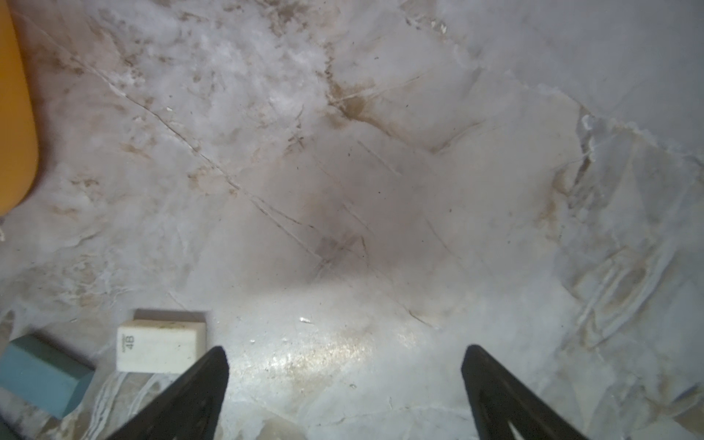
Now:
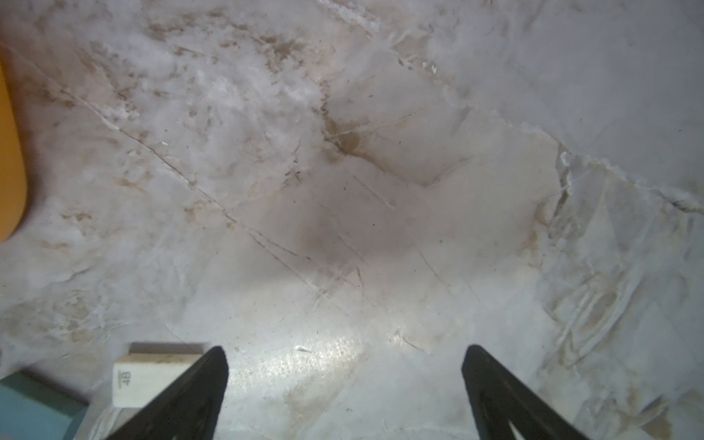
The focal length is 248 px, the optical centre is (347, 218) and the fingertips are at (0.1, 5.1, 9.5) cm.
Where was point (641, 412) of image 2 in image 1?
[673, 402]
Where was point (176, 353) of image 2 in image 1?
[179, 320]
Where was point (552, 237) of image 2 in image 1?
[572, 207]
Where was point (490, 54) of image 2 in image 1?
[504, 12]
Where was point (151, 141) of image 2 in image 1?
[156, 107]
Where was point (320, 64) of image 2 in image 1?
[324, 26]
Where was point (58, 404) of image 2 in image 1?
[65, 367]
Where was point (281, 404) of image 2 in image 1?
[283, 377]
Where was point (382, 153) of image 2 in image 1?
[389, 117]
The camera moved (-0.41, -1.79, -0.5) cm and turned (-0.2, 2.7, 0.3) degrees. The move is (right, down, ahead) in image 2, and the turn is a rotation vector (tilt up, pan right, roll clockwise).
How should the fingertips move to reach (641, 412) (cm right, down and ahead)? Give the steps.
In image 1: (673, 402)
Lens distortion: small
Corrected for the turn = (673, 402) rotated by (0.2, -2.7, -0.3) degrees = (643, 389)
Parallax in y = 389 - 412 = -23 px
Pixels from centre = 389 - 218 = 171 px
Depth = (focal length × move down - pixels from centre × move ahead) / parallax = (248 × (-1.79) - 171 × (-0.5)) / (-23) = (-443.92 - (-85.5)) / (-23) = -358.42 / (-23) = 15.6 cm
Right of the camera ≈ 18.6 cm
Down from the camera ≈ 11.4 cm
From the fingertips = (right, down, depth) - fingertips = (18.6, 11.4, 15.6) - (0.1, 5.1, 9.5) = (18.5, 6.3, 6.1) cm
Between the fingers? no
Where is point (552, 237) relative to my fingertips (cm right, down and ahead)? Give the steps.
In image 1: (572, 207)
Lens distortion: small
Corrected for the turn = (572, 207) rotated by (0.2, -2.7, -0.3) degrees = (552, 205)
Parallax in y = 205 - 237 = -32 px
Pixels from centre = 205 - 218 = -13 px
Depth = (focal length × move down - pixels from centre × move ahead) / parallax = (248 × (-1.79) - (-13) × (-0.5)) / (-32) = (-443.92 - 6.5) / (-32) = -450.42 / (-32) = 14.1 cm
Right of the camera = (x - centre x) × depth / focal length = (552 - 347) × 14.1 / 248 = 11.7 cm
Down from the camera = (y - centre y) × depth / focal length = (237 - 218) × 14.1 / 248 = 1.1 cm
From the fingertips = (right, down, depth) - fingertips = (11.7, 1.1, 14.1) - (0.1, 5.1, 9.5) = (11.6, -4.0, 4.6) cm
Between the fingers? no
